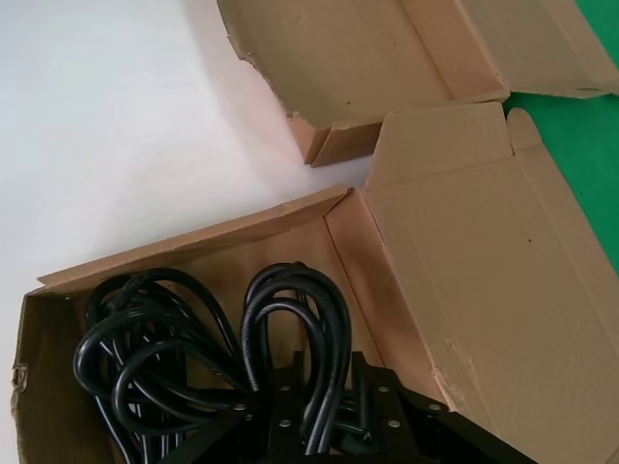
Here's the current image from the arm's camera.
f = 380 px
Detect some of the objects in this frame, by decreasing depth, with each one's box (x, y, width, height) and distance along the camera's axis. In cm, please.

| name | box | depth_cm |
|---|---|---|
| brown cardboard box | [219, 0, 400, 166] | 33.5 |
| brown cardboard box | [13, 102, 606, 362] | 26.2 |

